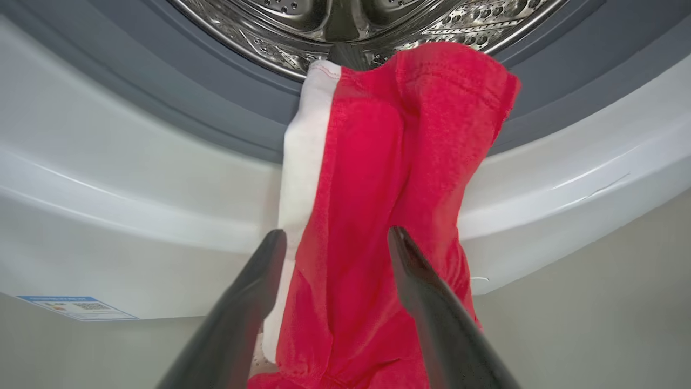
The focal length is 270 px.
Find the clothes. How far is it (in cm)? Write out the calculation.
Pixel: (367, 178)
Opposite edges: (279, 205), (458, 231)
Apparent span = √((458 − 279)² + (231 − 205)²) = 181 px
Physical span ≈ 9.2 cm
Depth = focal length × physical span ÷ apparent span = 270 × 9.2 ÷ 181 = 13.7 cm
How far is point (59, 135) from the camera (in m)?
0.111
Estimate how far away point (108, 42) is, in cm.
9.1
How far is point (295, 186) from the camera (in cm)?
12.9
